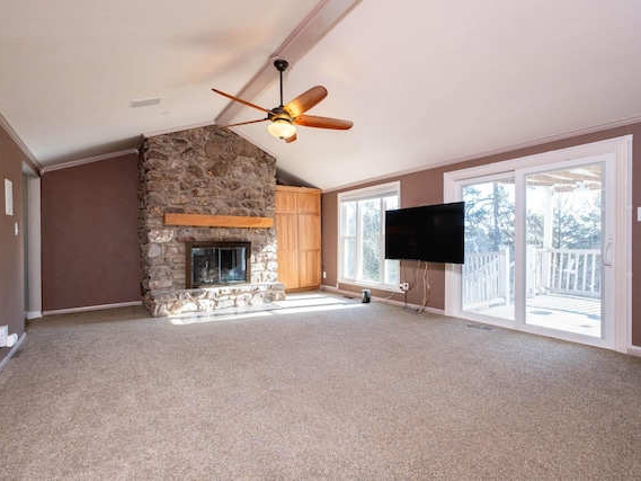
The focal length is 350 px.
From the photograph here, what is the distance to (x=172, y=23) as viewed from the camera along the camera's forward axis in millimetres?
2527

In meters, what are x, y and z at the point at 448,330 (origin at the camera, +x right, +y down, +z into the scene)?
(1.56, 1.09, 4.19)

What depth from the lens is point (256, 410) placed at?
227 centimetres

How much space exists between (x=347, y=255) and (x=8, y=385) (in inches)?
211

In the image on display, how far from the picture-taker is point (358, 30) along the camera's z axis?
3100 mm

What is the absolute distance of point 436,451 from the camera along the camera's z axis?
1.81 m

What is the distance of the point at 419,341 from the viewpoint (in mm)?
3732

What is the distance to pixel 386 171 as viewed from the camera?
5.80m

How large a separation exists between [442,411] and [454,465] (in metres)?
0.54

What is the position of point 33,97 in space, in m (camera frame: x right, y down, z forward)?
(-2.44, -1.22, 3.00)

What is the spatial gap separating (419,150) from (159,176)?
395 cm

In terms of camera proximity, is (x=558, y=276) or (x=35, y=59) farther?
(x=558, y=276)

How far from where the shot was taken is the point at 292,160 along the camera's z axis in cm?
661

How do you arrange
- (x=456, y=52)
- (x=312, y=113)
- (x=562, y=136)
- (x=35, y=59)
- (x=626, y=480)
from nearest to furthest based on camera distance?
(x=626, y=480)
(x=35, y=59)
(x=456, y=52)
(x=562, y=136)
(x=312, y=113)

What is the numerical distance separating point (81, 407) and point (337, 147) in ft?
14.9

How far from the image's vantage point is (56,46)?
2.38m

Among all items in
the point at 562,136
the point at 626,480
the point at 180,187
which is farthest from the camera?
the point at 180,187

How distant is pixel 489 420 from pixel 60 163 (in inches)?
256

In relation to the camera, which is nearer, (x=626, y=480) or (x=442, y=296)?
(x=626, y=480)

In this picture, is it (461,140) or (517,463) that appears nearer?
(517,463)

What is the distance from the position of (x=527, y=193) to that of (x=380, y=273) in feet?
9.30

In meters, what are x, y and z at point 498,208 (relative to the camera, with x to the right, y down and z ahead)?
(2.34, -0.41, 4.51)

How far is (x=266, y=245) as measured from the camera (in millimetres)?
6371
